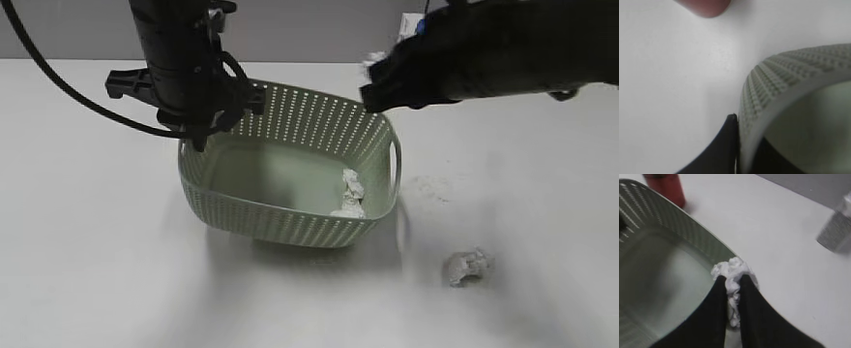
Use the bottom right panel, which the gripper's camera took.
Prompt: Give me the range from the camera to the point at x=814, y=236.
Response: Estimated at 34.5 cm.

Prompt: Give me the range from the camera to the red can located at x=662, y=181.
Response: Estimated at 29.5 cm.

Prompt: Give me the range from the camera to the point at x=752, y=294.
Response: Estimated at 9.5 cm.

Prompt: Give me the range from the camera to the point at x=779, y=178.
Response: Estimated at 38.9 cm.

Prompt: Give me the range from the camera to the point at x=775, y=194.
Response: Estimated at 39.0 cm.

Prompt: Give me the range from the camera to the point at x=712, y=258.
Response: Estimated at 30.5 cm.

